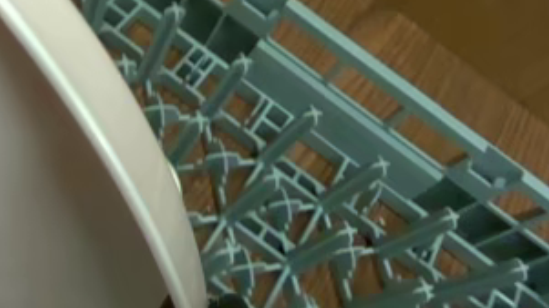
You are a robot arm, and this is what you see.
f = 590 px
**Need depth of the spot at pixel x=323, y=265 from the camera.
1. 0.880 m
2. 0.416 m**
2

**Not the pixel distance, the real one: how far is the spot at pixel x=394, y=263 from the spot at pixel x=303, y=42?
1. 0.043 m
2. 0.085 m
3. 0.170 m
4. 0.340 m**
3

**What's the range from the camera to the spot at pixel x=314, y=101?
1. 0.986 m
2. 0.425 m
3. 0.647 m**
2

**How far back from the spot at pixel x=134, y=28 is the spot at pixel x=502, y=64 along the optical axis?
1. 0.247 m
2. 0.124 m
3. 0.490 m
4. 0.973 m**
2

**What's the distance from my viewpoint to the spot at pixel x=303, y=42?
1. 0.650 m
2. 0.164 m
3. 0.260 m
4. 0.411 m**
4

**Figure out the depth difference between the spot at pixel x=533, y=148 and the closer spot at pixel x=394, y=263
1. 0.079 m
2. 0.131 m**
2

